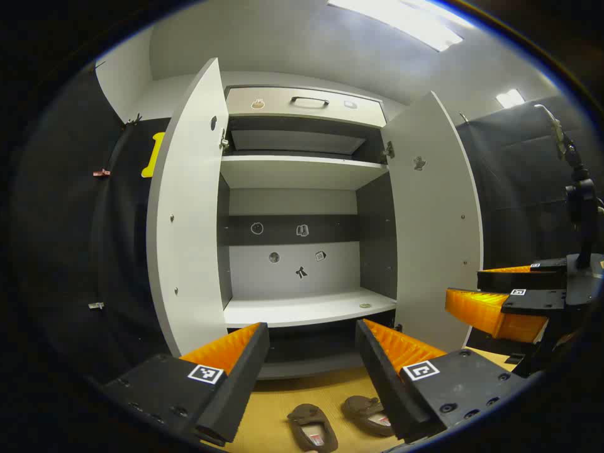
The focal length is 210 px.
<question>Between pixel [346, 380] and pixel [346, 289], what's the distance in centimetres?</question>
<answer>39.6</answer>
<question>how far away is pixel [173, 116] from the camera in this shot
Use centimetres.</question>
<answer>19.2</answer>
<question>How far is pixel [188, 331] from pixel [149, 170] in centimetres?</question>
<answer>94.4</answer>
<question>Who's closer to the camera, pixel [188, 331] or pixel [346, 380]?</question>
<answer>pixel [188, 331]</answer>
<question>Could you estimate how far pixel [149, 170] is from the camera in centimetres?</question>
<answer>75.0</answer>
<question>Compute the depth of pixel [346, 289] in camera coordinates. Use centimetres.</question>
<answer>71.4</answer>
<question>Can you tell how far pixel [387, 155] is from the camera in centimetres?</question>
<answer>52.8</answer>
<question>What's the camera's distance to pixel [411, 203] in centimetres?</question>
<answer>43.9</answer>
